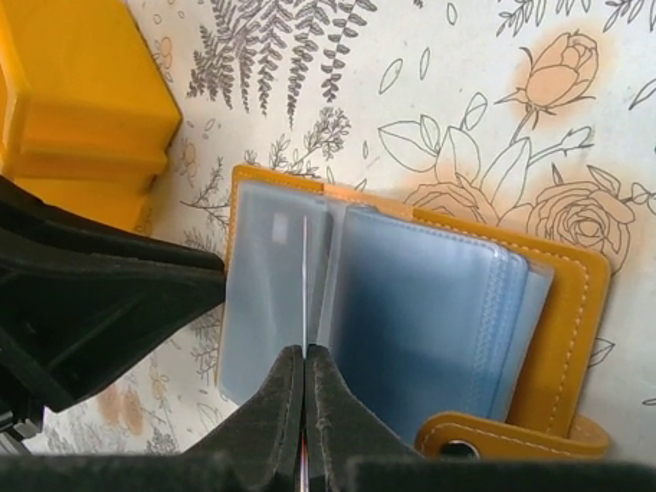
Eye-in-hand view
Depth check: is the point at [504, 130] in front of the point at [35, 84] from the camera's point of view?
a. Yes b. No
a. Yes
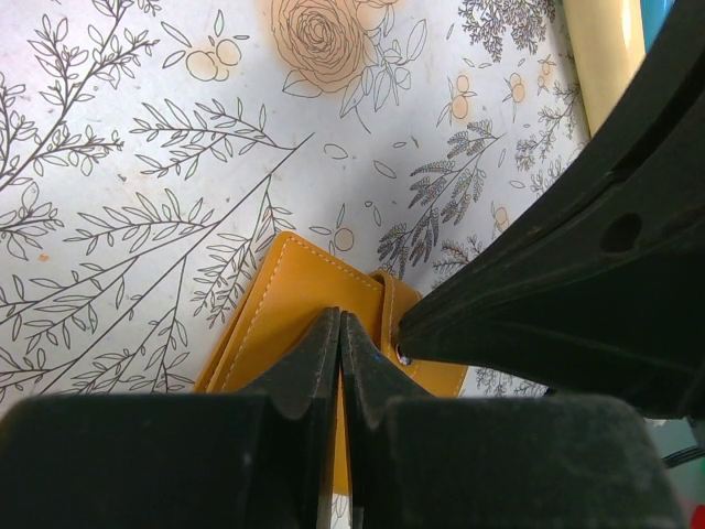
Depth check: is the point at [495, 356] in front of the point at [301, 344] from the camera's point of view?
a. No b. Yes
a. No
